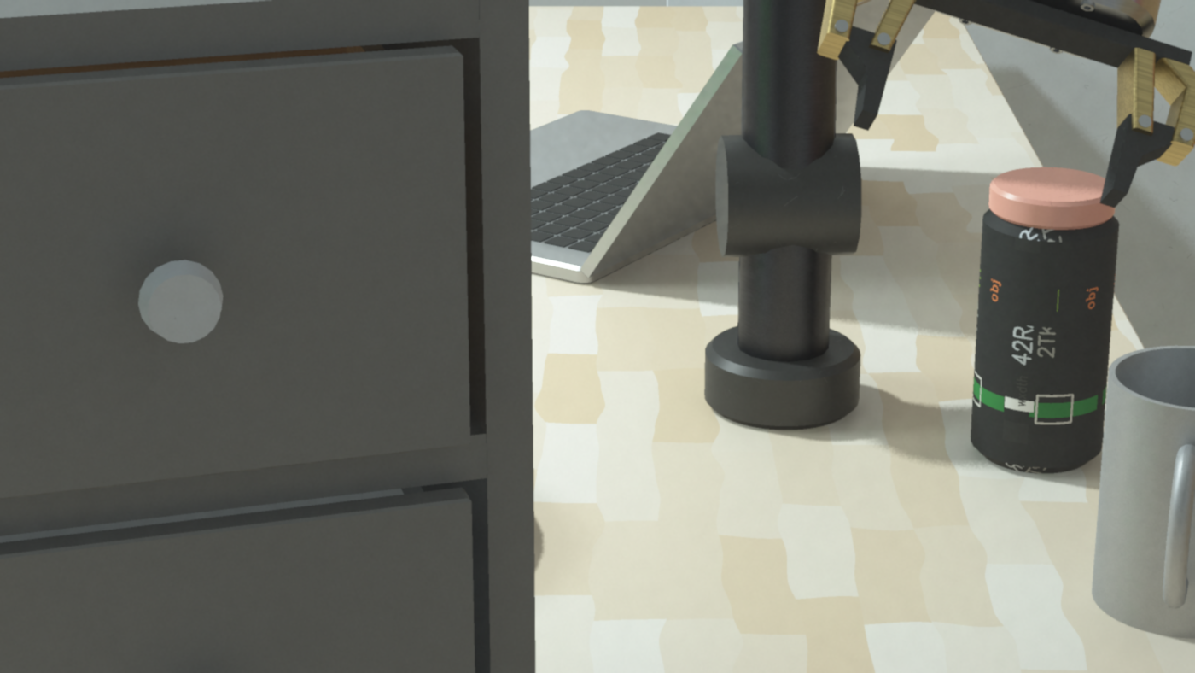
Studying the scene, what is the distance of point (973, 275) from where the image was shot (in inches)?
64.16

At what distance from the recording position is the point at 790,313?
1377 millimetres

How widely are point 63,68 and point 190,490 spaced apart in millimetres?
189

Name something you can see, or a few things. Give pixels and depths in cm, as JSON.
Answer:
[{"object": "jar", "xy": [1044, 320], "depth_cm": 129.4}]

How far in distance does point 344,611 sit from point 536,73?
124.8 cm

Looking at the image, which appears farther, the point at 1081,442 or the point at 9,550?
the point at 1081,442

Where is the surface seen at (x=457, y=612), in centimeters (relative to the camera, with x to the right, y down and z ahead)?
(-5.1, 10.1, 92.0)

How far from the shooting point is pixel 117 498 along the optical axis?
0.879 m

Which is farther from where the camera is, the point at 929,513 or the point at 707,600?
the point at 929,513

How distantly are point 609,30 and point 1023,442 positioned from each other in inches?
39.95

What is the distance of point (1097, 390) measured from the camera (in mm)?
1320

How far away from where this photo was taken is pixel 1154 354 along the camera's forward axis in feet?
3.897

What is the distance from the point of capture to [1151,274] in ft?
8.139

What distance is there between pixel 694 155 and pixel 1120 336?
286 mm

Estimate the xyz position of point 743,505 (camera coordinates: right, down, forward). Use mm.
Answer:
(75, 87, 1293)

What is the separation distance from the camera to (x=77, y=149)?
821 millimetres

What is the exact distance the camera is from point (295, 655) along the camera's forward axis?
2.976ft

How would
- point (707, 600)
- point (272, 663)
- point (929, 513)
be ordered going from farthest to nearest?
1. point (929, 513)
2. point (707, 600)
3. point (272, 663)
